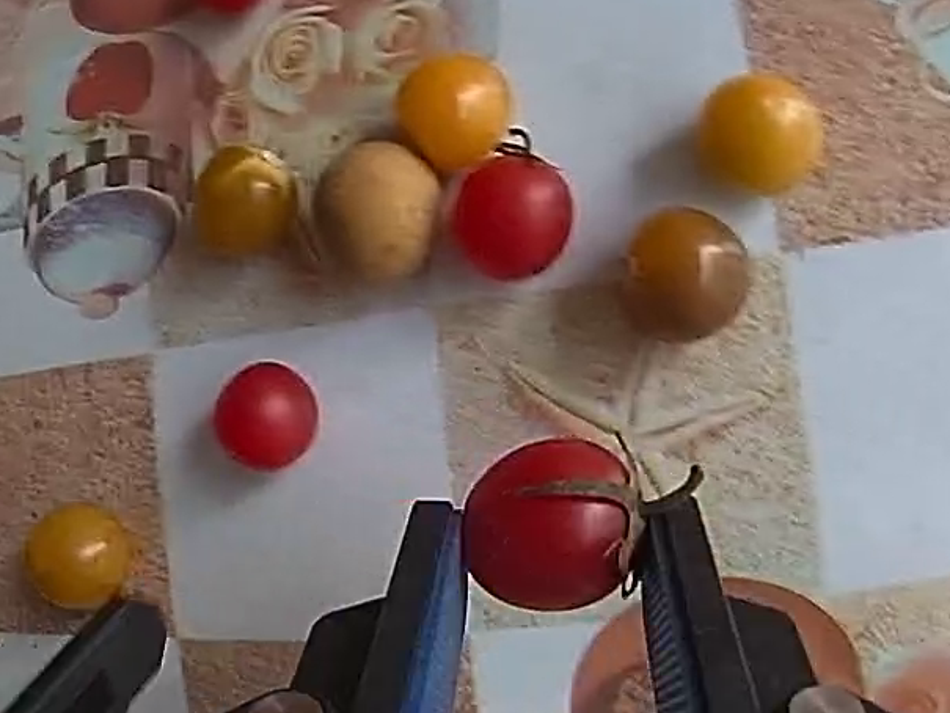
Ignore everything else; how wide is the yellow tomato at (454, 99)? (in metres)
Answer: 0.02
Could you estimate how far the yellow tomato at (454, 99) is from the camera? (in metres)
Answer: 0.17
